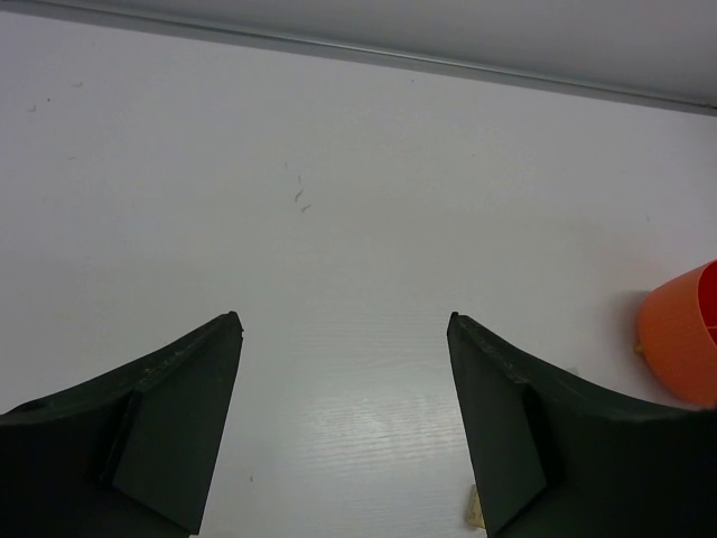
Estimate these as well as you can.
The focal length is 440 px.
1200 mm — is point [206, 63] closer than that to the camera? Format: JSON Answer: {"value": true}
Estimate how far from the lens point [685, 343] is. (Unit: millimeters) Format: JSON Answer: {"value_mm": 428}
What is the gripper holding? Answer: Nothing
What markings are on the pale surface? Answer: It has a few small dark scuffs and specks.
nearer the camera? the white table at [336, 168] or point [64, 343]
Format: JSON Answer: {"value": "point [64, 343]"}
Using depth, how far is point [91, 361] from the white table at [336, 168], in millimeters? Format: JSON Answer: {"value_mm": 303}
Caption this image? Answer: A robot gripper's two dark fingers are open above a pale surface, with an orange container at the right edge.
